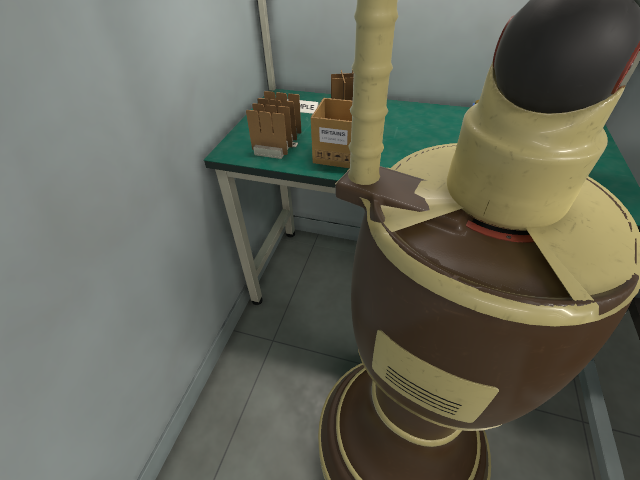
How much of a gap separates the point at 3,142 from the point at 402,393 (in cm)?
76.0

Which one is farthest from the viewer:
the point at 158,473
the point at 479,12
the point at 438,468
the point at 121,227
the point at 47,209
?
the point at 158,473

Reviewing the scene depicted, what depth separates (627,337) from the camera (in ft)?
4.979

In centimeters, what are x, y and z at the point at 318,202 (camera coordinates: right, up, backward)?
(-0.8, 19.6, -186.7)

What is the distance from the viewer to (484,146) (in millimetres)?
411

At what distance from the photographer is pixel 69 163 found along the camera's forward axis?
705 millimetres

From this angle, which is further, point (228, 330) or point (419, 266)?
point (228, 330)

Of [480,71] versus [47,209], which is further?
[480,71]

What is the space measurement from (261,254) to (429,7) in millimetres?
1135

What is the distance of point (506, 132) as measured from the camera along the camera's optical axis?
0.395m

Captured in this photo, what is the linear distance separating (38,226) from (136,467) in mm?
846

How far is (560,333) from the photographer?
1.222 feet

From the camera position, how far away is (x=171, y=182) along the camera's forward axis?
39.95 inches

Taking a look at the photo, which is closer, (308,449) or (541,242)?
(541,242)

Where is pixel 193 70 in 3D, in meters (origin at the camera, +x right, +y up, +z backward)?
(-0.360, 0.482, -1.018)

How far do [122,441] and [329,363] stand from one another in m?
0.755

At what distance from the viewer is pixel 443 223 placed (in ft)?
1.542

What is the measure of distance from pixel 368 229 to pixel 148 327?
0.829m

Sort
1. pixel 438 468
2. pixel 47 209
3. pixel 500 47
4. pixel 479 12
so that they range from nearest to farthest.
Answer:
pixel 500 47, pixel 47 209, pixel 438 468, pixel 479 12

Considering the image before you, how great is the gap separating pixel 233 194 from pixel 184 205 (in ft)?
0.625

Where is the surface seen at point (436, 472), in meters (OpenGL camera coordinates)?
(0.306, -0.611, -0.941)

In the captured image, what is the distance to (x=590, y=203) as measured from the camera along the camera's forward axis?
491 mm

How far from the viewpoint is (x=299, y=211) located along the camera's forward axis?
1951mm
